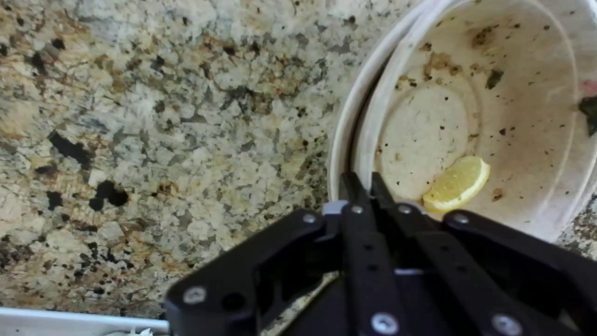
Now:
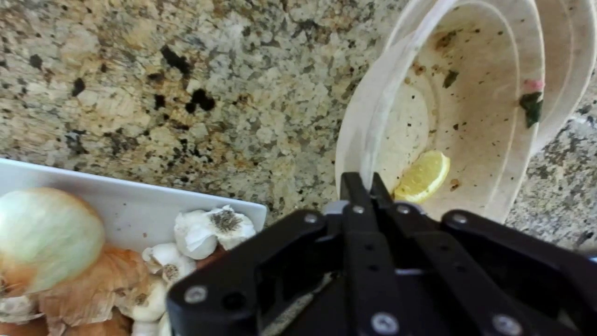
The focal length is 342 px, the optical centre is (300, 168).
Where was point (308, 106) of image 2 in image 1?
[252, 191]
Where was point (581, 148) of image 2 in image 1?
out of view
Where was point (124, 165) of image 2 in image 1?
[17, 279]
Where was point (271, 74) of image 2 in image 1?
[198, 156]
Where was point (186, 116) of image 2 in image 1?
[92, 215]
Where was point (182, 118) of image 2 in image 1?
[86, 217]
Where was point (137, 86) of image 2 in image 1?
[23, 183]
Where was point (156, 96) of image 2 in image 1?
[49, 193]
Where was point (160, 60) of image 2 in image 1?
[49, 150]
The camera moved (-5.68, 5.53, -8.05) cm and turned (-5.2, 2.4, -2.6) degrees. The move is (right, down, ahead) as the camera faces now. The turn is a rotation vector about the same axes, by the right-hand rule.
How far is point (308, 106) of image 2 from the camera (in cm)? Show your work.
In image 1: (252, 191)
Lens distortion: small
Corrected for the turn = (252, 191) rotated by (5.2, -2.4, 2.6) degrees = (237, 157)
Parallax in x = 237 - 308 = -71 px
Pixels from centre = 237 - 300 = -63 px
Depth = (focal length * move right - pixels from centre * move ahead) / parallax = (342 * (-5.68) - (-63) * (-8.05)) / (-71) = (-1942.56 - 507.15) / (-71) = -2449.71 / (-71) = 34.5 cm
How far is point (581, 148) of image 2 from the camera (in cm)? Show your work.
In image 1: out of view, so can't triangulate
Depth by eye ~ 42.3 cm
